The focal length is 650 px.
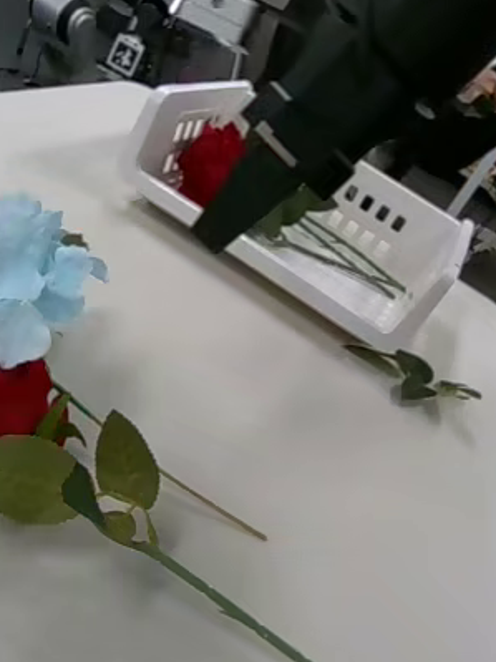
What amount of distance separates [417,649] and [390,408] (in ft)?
0.85

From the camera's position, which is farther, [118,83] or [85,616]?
[118,83]

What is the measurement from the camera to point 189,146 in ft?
2.44

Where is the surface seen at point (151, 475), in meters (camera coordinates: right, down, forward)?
(-0.051, 0.077, 0.344)

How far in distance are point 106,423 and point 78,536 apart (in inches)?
2.88

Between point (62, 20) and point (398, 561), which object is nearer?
point (398, 561)

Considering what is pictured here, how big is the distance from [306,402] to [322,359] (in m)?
0.08

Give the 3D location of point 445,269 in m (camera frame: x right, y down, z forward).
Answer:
(0.200, -0.062, 0.667)

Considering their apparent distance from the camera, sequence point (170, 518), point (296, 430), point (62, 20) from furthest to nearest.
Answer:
point (62, 20), point (296, 430), point (170, 518)

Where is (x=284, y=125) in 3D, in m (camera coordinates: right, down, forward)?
(0.018, -0.104, 0.333)

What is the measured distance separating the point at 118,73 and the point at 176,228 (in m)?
1.46

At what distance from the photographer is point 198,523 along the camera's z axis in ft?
1.34

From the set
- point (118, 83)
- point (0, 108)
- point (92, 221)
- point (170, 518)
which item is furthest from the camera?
point (118, 83)

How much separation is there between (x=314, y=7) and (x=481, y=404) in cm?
51.0

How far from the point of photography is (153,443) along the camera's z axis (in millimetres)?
446

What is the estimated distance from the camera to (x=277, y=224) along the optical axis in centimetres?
76.7

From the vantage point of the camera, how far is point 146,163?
0.72 meters

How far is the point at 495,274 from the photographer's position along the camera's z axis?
3.85 m

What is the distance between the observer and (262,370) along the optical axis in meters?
0.58

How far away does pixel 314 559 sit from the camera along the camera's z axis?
1.401 feet

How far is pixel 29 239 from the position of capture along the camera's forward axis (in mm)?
348

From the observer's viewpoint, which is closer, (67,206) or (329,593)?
(329,593)

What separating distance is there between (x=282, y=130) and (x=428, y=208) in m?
0.57
